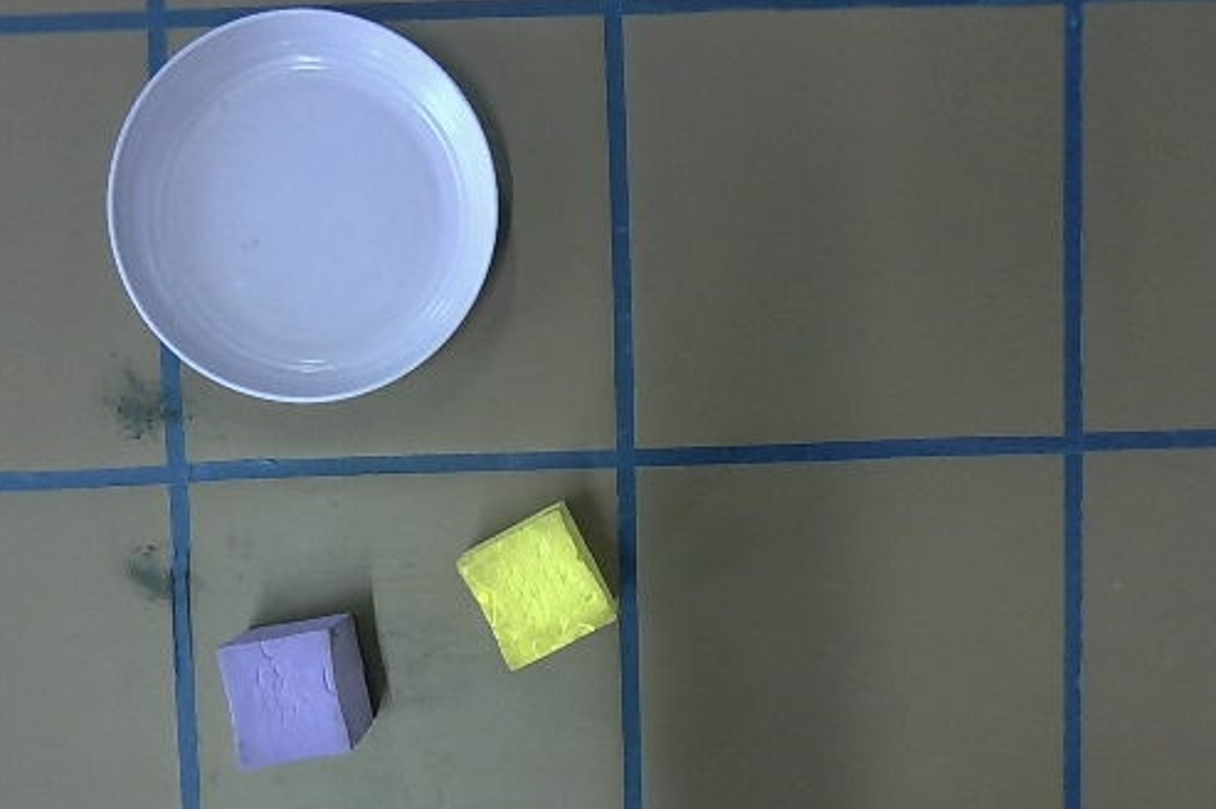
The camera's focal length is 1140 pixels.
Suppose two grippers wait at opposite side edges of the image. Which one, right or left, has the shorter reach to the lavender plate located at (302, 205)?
Left.
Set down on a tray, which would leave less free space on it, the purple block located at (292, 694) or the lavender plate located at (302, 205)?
The lavender plate.
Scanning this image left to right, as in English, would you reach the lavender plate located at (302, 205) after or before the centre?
Before.
